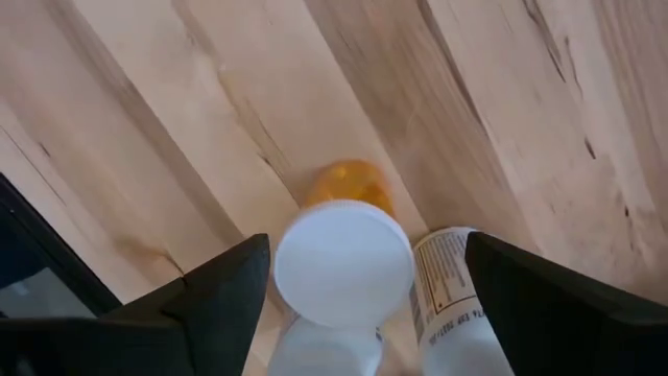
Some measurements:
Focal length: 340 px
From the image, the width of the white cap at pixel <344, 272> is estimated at 4.2 cm.
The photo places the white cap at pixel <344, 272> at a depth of 10.2 cm.
